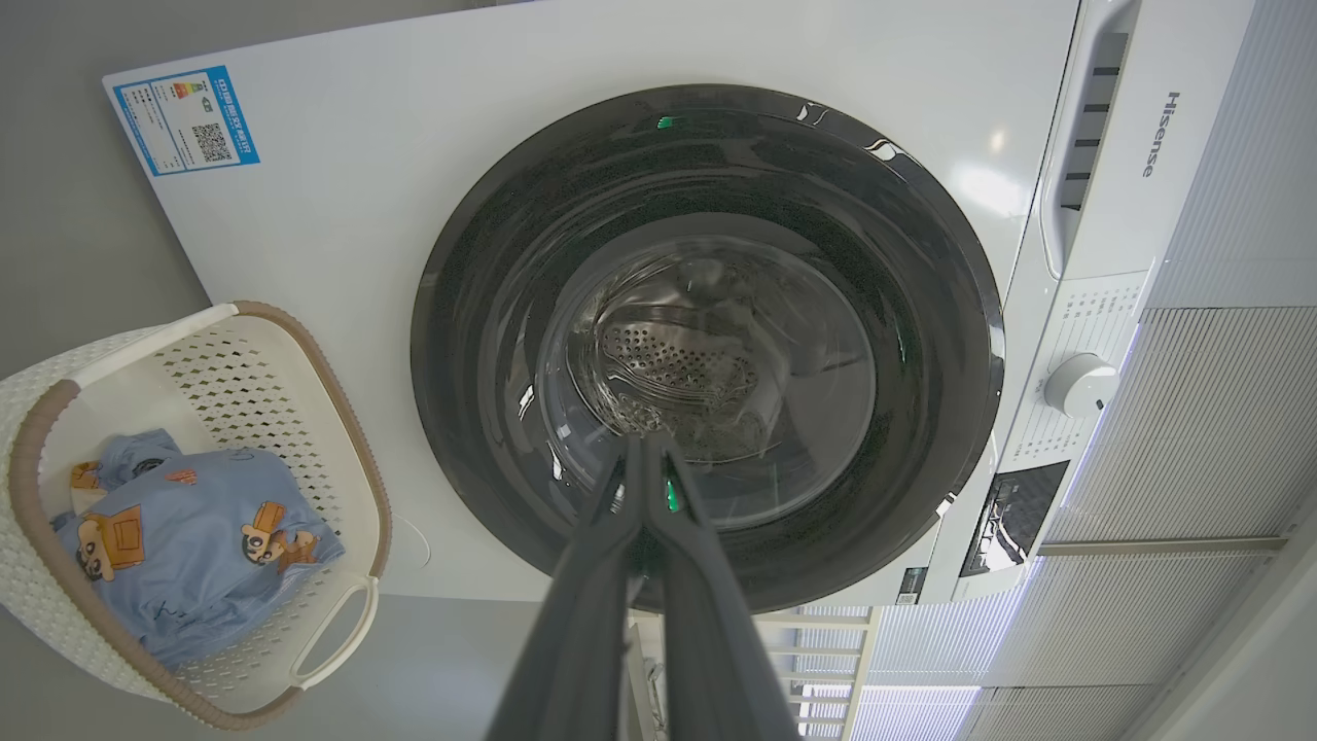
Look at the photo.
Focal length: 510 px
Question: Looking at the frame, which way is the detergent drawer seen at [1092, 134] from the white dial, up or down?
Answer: up

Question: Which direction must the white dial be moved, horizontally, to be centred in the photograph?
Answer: left

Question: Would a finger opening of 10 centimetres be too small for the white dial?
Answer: no

